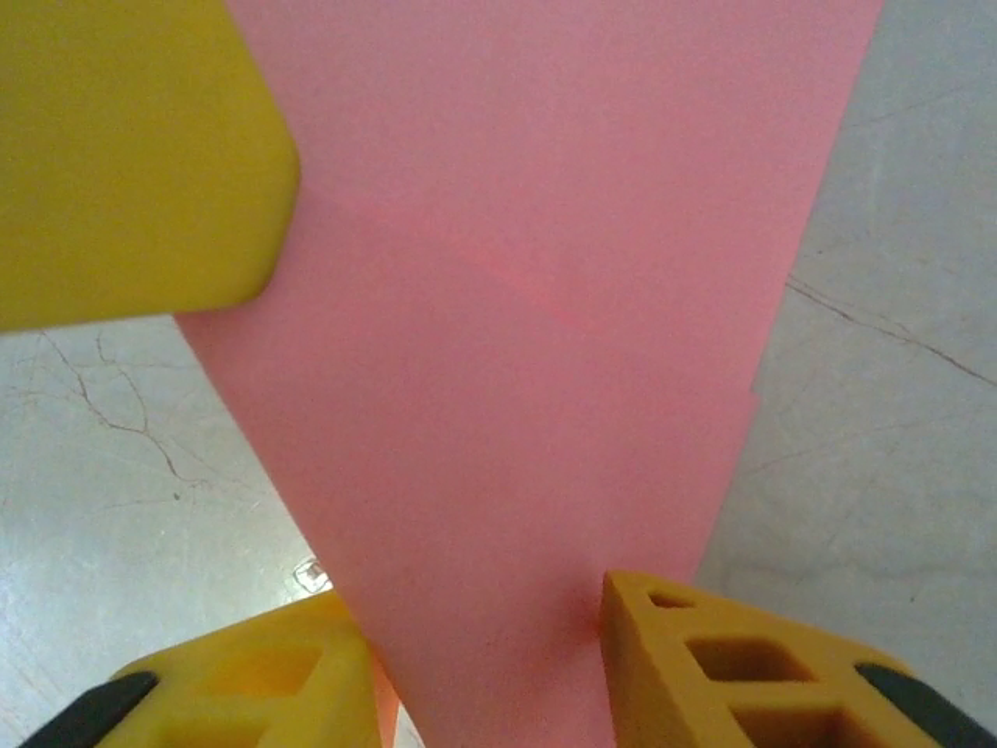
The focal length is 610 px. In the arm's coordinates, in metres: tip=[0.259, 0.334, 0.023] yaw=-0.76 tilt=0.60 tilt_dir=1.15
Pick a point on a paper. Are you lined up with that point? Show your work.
Paper: pixel (541, 317)
Where the gripper would land, going straight down: (501, 607)
Gap right in the image ≈ 0.008 m
Gap up in the image ≈ 0.044 m
Image right, in the arm's axes = (cos(yaw), sin(yaw)) = (cos(-0.76), sin(-0.76)) = (0.725, -0.689)
Image up, in the arm's axes = (-sin(yaw), cos(yaw)) = (0.689, 0.725)
Move = gap right × image right + gap up × image up = 0.008 × (0.725, -0.689) + 0.044 × (0.689, 0.725) = (0.036, 0.026) m
Target = tip + move = (0.259, 0.334) + (0.036, 0.026) = (0.295, 0.360) m
Length of the move = √(0.036² + 0.026²) = 0.044 m
Lined up (within 0.02 m)? 0.044 ≥ 0.02, so no
